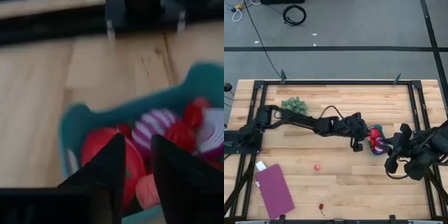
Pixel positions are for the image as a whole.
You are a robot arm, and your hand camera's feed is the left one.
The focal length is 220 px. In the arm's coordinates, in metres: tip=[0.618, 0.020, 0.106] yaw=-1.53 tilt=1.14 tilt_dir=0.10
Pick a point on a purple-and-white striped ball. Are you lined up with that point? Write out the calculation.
Purple-and-white striped ball: pixel (152, 124)
Going straight down, the gripper lands at: (143, 189)
Gap right in the image ≈ 0.012 m
Gap up in the image ≈ 0.054 m
Image right, in the arm's axes = (cos(yaw), sin(yaw)) = (cos(-1.53), sin(-1.53)) = (0.041, -0.999)
Image up, in the arm's axes = (-sin(yaw), cos(yaw)) = (0.999, 0.041)
Move = gap right × image right + gap up × image up = 0.012 × (0.041, -0.999) + 0.054 × (0.999, 0.041) = (0.054, -0.010) m
Goal = tip + move = (0.618, 0.020) + (0.054, -0.010) = (0.672, 0.010) m
Distance to move = √(0.054² + (-0.010)²) = 0.055 m
Lined up (within 0.02 m)? 0.055 ≥ 0.02, so no
